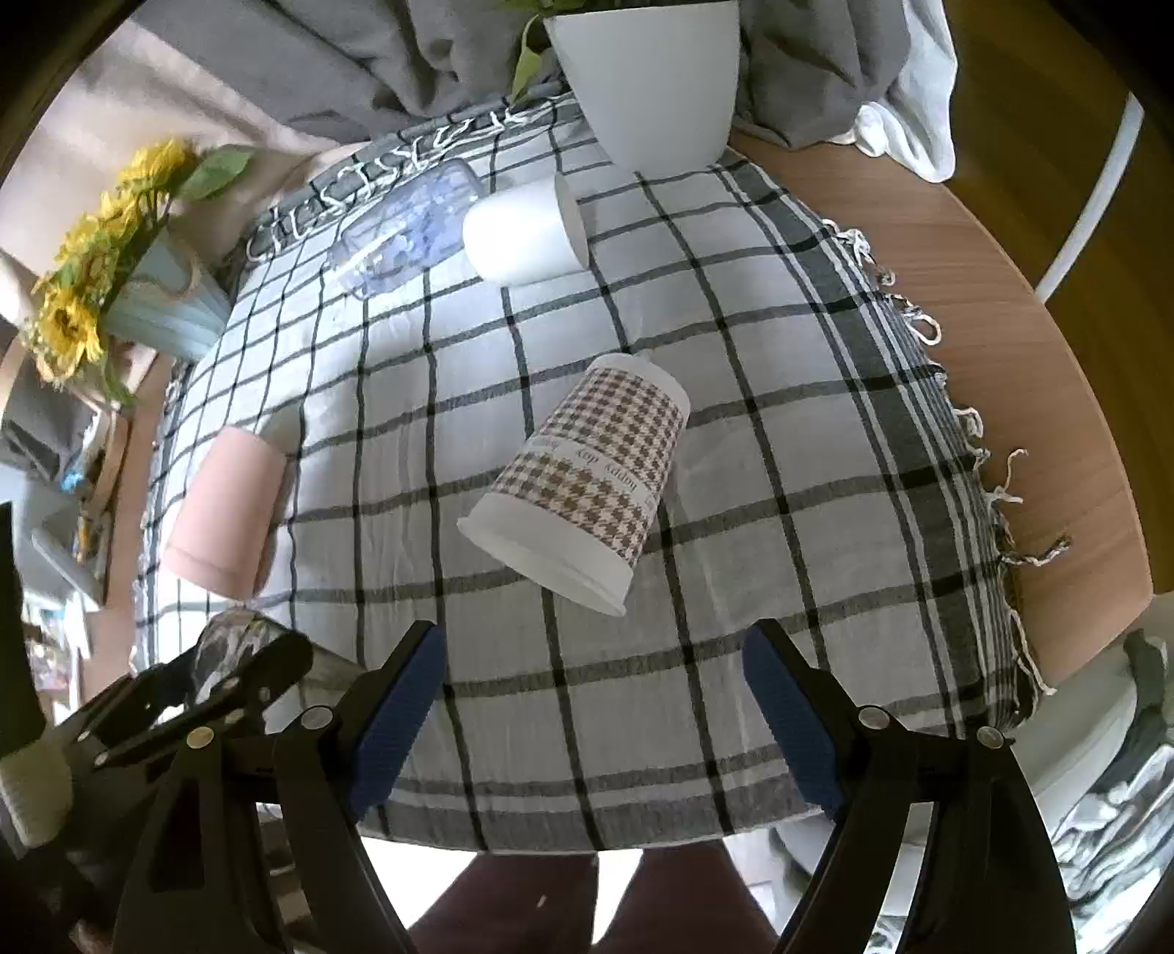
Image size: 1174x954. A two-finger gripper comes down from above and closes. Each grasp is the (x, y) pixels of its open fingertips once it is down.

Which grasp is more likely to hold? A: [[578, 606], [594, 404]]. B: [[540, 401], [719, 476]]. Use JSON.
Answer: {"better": "B", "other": "slips"}

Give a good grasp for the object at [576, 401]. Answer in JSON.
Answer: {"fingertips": [[500, 462], [685, 540]]}

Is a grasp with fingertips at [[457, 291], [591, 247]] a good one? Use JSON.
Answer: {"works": false, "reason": "slips"}

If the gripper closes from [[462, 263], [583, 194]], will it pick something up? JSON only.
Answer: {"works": true}

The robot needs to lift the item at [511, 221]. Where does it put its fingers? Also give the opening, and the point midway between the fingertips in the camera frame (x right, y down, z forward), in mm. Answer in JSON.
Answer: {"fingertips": [[456, 259], [588, 204]], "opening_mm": 90, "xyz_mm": [-45, -171, 242]}

